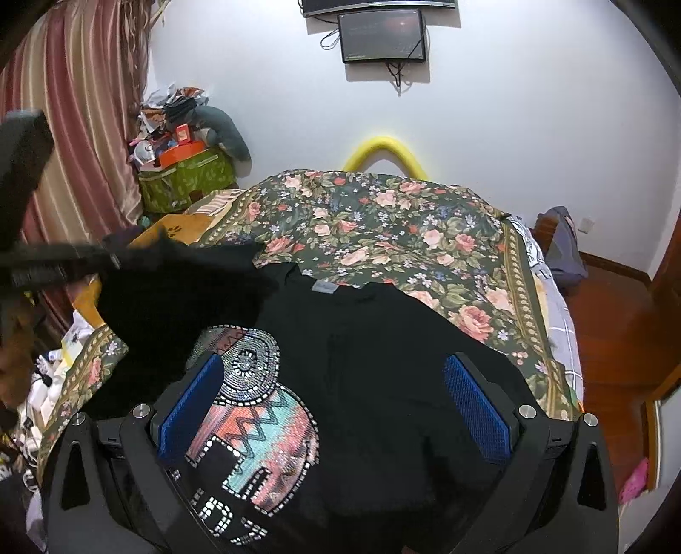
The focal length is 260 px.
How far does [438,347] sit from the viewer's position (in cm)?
23.5

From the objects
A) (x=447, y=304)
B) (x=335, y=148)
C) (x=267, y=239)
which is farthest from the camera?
(x=335, y=148)

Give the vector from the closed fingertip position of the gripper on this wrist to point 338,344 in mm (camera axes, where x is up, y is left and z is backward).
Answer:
(-21, -4, -109)

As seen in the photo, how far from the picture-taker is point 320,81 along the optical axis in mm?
1080

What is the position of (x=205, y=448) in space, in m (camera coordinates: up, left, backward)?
(-0.142, 0.109, -0.174)

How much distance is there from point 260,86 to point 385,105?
73.2 centimetres

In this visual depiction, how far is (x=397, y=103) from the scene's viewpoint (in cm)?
104.9

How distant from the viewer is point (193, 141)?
1.248 meters

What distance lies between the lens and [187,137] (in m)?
1.194

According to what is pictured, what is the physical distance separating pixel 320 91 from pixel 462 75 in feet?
2.411

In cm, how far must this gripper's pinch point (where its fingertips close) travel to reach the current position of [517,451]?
9.7

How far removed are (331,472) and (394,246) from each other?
0.375 metres

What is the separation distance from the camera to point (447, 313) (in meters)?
0.283

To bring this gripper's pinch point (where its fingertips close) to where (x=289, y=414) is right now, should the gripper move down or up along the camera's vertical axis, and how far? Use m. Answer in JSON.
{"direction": "down", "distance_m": 0.076}

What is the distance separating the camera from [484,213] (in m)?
0.481

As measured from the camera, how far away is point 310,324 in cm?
26.0

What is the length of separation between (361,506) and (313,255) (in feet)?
1.362

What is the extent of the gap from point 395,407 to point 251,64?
171.2 centimetres

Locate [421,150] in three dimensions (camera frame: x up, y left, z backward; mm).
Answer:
(678, -455, -1171)

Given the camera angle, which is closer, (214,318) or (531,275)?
(214,318)

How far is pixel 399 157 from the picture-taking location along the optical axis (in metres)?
1.224

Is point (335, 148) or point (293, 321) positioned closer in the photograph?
point (293, 321)

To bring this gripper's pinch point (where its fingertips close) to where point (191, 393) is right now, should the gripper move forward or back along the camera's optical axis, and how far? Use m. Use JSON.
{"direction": "back", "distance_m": 0.053}

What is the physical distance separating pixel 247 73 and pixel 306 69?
0.388 meters

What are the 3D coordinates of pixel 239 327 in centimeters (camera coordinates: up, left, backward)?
(-4.7, 9.8, -26.3)

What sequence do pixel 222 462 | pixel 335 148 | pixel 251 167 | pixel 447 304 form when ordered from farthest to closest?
pixel 251 167 → pixel 335 148 → pixel 447 304 → pixel 222 462

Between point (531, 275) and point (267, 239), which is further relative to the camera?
point (267, 239)
